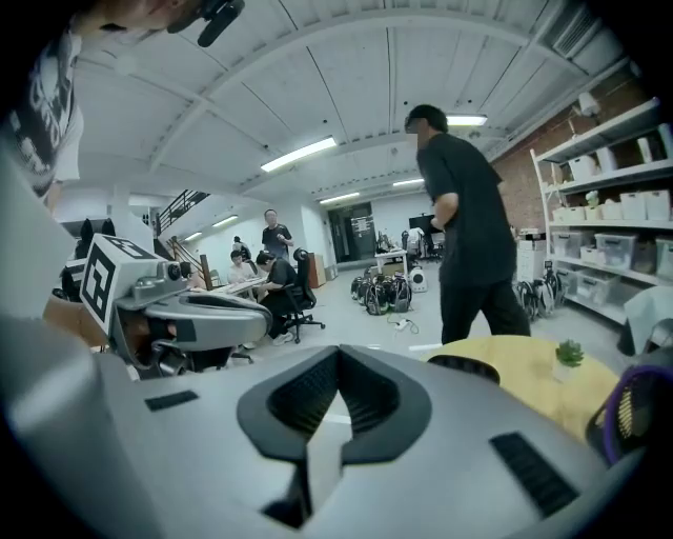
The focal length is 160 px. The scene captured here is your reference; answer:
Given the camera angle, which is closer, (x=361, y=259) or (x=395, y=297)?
(x=395, y=297)

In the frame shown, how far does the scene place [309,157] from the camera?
2627 mm

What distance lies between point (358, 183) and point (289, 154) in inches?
111.70

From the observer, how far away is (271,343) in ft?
5.966

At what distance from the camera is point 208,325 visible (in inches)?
3.97

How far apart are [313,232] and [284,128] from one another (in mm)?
3024

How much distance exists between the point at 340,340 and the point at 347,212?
4.290m

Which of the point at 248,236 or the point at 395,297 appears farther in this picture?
the point at 248,236

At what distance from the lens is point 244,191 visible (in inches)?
121.28

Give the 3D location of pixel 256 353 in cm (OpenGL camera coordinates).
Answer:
(-95.1, -103.8, -163.1)

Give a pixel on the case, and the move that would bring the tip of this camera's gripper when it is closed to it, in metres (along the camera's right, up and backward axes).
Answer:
(463, 366), offset (0.287, -0.170, -0.153)

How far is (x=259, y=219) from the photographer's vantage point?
4.307 meters

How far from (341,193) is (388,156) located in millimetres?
1783

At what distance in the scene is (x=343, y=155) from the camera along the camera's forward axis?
8.395ft

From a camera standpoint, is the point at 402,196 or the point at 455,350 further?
the point at 402,196

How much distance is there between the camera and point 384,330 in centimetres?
176.1

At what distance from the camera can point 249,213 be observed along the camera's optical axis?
170.99 inches

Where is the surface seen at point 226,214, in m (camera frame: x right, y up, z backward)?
(-3.468, 1.630, -4.322)
